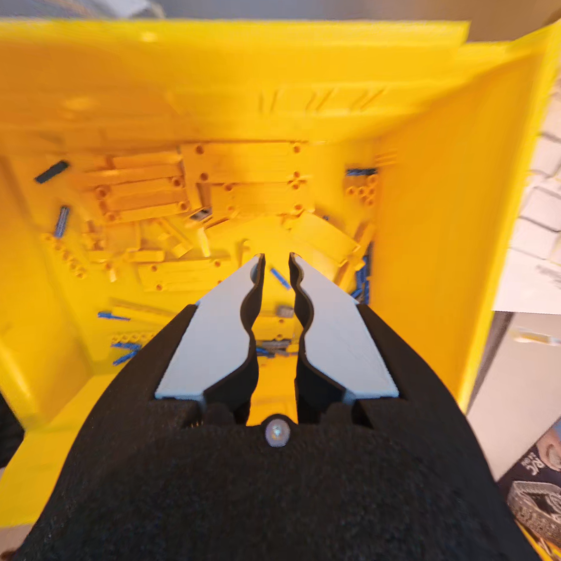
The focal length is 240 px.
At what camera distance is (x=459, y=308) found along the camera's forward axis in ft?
0.41

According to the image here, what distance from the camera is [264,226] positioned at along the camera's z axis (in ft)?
0.60

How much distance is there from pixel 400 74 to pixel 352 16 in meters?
0.11

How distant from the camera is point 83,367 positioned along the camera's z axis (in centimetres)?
20.7

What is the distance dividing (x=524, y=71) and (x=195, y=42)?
11.7cm

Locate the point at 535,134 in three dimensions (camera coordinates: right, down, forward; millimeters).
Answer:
(97, -55, 89)

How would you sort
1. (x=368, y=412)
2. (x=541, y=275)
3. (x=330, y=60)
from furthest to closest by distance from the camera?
(x=541, y=275) > (x=330, y=60) > (x=368, y=412)

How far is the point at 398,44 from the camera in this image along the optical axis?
0.253ft

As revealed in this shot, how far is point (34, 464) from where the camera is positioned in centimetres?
15.4

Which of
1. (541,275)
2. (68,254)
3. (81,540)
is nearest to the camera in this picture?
(81,540)

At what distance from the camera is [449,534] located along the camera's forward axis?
0.04 meters

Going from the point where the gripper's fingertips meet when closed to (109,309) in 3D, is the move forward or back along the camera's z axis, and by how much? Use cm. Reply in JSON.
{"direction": "forward", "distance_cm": 4.3}

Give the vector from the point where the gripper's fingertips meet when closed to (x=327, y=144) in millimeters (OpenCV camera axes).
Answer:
(34, -85, 18)

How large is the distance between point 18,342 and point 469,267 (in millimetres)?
279

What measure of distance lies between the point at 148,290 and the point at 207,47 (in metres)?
0.16

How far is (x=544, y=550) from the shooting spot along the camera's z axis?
11.15 inches

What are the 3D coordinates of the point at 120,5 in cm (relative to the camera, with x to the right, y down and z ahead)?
(-8.5, -14.6, 12.5)

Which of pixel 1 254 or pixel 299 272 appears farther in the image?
pixel 1 254

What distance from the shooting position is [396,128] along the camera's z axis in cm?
15.2

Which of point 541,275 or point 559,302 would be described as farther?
point 559,302

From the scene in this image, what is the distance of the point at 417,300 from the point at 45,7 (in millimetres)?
286

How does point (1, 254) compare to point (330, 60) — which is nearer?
point (330, 60)

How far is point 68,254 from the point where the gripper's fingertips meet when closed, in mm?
161

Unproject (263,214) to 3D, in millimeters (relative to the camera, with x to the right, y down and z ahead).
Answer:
(-12, -48, 169)

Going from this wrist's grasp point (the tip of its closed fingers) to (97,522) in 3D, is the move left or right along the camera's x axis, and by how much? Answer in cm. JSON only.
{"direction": "left", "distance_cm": 3.1}

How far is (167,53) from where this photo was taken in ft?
0.24

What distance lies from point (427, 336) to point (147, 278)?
205 mm
